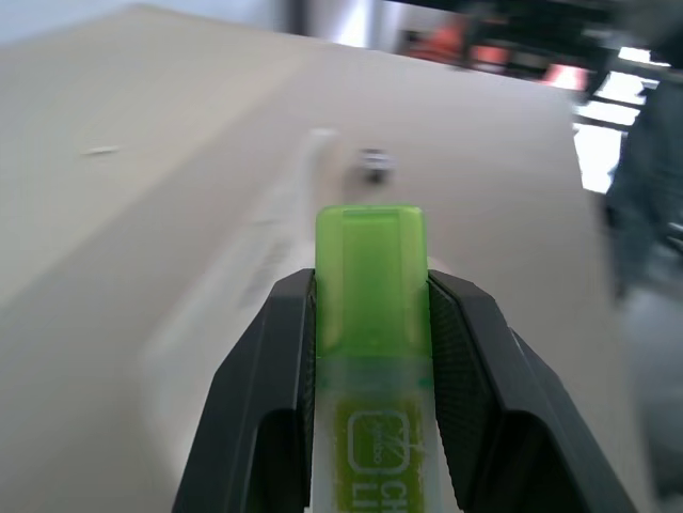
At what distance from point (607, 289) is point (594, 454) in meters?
0.314

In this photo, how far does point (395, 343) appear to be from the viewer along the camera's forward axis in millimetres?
82

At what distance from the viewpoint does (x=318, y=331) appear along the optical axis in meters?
0.085

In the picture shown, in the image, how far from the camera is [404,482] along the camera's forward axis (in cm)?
7.6

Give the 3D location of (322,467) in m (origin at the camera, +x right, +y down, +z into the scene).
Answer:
(-0.003, 0.040, 0.080)

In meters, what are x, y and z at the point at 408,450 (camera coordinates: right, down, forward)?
(0.013, 0.036, 0.078)

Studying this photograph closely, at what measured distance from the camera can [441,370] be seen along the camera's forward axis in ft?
0.254

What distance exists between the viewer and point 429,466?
78 millimetres

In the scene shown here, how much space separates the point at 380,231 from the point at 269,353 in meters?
0.038

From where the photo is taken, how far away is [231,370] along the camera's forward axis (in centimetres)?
6.3

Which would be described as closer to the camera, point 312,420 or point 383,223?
point 312,420

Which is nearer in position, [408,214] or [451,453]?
[451,453]

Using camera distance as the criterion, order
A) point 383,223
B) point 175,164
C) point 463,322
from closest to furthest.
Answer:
point 463,322, point 383,223, point 175,164

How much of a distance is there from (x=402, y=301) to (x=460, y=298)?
13 millimetres

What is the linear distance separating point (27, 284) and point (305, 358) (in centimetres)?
28.8

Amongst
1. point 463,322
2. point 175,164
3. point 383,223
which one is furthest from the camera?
point 175,164

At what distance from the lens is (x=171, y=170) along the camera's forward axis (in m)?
0.389

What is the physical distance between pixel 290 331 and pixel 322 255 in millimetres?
25

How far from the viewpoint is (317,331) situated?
3.34 inches

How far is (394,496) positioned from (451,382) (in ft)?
0.080

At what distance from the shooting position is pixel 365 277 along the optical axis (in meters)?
0.087

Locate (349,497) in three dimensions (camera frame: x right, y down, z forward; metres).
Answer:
(0.002, 0.044, 0.077)
